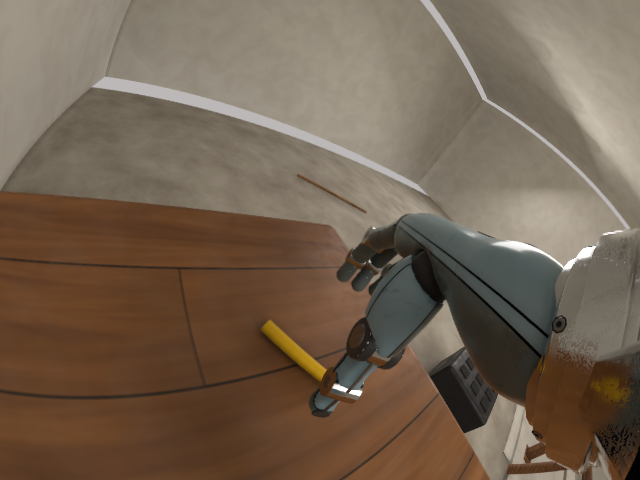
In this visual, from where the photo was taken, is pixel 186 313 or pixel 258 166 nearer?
pixel 186 313

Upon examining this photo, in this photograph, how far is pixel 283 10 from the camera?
252.0 centimetres

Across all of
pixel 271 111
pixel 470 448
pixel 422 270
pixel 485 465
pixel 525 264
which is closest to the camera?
pixel 525 264

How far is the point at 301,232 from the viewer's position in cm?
39.1

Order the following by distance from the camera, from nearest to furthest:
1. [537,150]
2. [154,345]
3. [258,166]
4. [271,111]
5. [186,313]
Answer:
1. [154,345]
2. [186,313]
3. [258,166]
4. [271,111]
5. [537,150]

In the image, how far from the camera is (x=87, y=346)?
0.388 ft

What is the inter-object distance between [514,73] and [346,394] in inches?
243.21

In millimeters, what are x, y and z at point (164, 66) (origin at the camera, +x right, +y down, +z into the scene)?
(-2169, -2420, 2418)

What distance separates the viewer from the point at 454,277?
0.074 metres

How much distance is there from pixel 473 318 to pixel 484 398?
5.317ft

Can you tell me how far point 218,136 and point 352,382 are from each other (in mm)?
2727

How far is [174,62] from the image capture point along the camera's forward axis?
2.453 meters

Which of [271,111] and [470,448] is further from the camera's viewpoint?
[271,111]

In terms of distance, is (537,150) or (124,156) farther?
(537,150)

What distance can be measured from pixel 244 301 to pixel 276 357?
66 mm

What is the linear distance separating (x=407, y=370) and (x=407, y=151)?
6.727m

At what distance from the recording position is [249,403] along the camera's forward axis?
0.549 ft

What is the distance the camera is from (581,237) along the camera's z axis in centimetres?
370.8

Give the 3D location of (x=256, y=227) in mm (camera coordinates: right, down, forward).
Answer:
(-88, -17, 339)

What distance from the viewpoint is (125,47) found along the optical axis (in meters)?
1.885

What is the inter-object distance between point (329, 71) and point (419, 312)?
4.603 m

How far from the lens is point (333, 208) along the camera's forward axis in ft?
8.194

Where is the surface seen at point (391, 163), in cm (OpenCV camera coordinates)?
(188.6, -201.8, 620.9)
